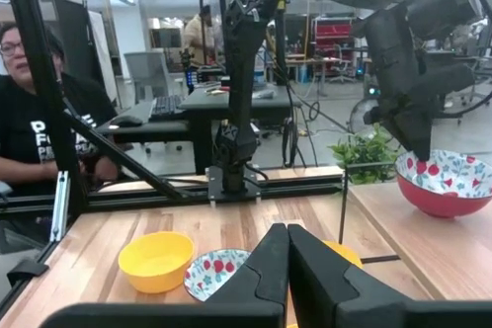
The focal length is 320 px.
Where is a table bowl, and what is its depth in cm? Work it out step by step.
Location: (212, 268)
Edge pixels: (188, 292), (232, 249)
Size in pixels = √((232 − 188)² + (292 − 249)²) = 62 px
True size ≈ 9.4 cm
Depth = focal length × true size ÷ size in pixels = 320 × 9.4 ÷ 62 = 48.5 cm
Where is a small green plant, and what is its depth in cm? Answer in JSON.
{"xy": [365, 148], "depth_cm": 72.3}
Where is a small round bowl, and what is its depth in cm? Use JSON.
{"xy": [450, 184], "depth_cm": 42.9}
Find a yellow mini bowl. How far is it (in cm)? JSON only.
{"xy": [156, 257], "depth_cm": 54.8}
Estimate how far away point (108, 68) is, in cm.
427.5
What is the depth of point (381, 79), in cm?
43.7
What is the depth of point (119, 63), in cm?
443.8
